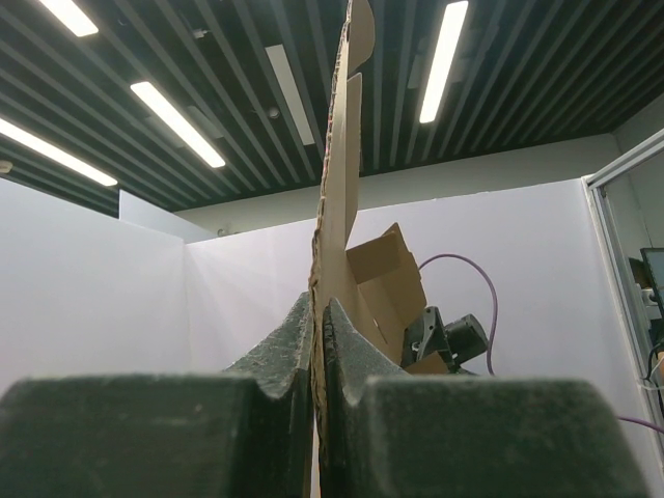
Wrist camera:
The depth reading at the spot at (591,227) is 0.951 meters.
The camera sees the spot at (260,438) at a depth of 0.046 meters.
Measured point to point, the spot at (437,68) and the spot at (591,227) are 1.829 meters apart.
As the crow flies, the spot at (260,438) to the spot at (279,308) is 0.961 meters.
